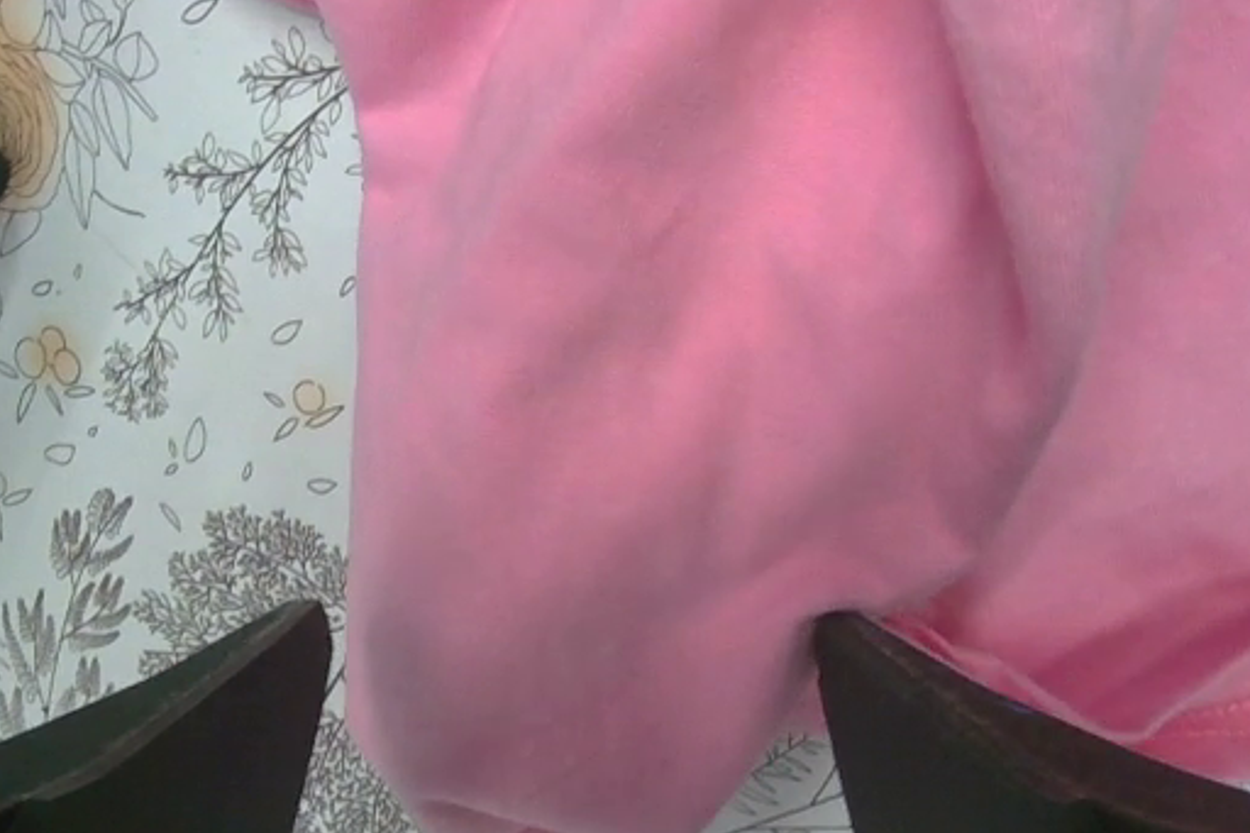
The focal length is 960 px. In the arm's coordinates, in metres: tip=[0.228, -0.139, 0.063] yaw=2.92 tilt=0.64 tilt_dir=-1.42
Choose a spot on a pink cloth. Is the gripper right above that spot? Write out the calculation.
Pink cloth: pixel (904, 272)
Going straight down, the gripper lands at: (570, 629)
Offset right in the image ≈ 0.045 m
Offset up in the image ≈ 0.055 m
Image right, in the arm's axes = (cos(yaw), sin(yaw)) = (cos(2.92), sin(2.92)) = (-0.976, 0.220)
Image up, in the arm's axes = (-sin(yaw), cos(yaw)) = (-0.220, -0.976)
Move = offset right × image right + offset up × image up = 0.045 × (-0.976, 0.220) + 0.055 × (-0.220, -0.976) = (-0.056, -0.044) m
Goal = tip + move = (0.228, -0.139) + (-0.056, -0.044) = (0.172, -0.183) m
Distance to move = √((-0.056)² + (-0.044)²) = 0.071 m
Lined up (within 0.02 m)? 0.071 ≥ 0.02, so no
